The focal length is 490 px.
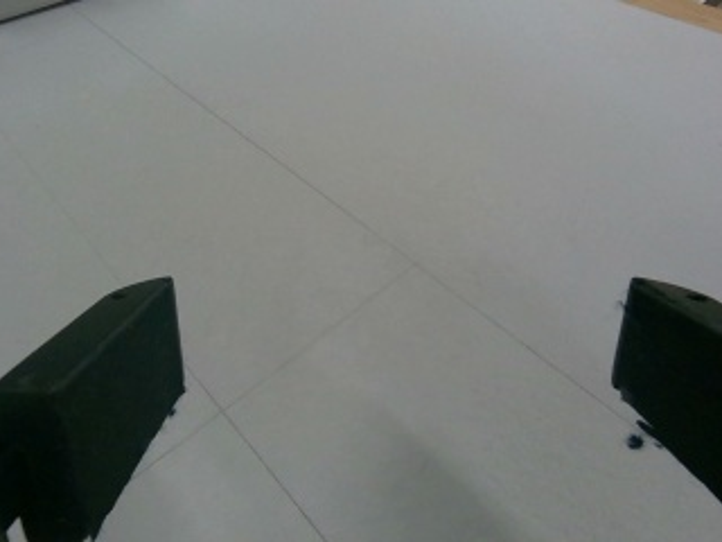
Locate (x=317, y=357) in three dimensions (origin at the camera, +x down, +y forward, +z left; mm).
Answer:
(31, 176, 16)

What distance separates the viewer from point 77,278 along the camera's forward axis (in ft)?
0.645

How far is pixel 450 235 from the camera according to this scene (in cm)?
21.4

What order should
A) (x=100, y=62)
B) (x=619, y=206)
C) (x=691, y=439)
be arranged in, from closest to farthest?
(x=691, y=439)
(x=619, y=206)
(x=100, y=62)

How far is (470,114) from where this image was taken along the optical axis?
27.3cm

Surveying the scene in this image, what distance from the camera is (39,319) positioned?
185mm

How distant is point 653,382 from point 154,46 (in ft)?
1.122

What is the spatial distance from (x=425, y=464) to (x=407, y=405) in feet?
0.065

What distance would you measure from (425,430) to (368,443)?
0.019m

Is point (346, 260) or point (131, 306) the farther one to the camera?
point (346, 260)

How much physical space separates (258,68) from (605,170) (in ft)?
0.679

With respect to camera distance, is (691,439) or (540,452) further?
(540,452)

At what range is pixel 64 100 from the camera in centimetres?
27.6

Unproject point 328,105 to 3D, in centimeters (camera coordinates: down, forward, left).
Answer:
(-9.4, 27.7, 1.9)

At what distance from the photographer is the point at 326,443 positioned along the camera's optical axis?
157mm

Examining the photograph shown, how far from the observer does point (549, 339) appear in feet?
0.596

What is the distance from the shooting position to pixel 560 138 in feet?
0.848

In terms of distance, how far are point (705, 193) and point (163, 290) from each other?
24.9 cm

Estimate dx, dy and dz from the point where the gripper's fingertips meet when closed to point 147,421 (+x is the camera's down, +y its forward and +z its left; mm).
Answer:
(19, -31, 42)

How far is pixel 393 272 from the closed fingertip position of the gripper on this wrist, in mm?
89

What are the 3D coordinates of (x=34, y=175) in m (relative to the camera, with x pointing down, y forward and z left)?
(-0.047, 0.236, 0.160)

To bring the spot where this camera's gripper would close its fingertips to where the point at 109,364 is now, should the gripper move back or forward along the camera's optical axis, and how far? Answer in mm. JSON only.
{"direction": "back", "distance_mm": 43}

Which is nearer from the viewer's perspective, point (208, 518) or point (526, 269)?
point (208, 518)

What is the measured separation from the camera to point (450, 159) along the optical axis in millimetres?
247

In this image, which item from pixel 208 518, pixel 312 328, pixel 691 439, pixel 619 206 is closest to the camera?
pixel 691 439

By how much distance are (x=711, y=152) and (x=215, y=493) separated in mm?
278

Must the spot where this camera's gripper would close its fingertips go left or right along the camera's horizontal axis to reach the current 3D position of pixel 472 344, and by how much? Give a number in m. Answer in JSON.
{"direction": "right", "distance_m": 0.034}
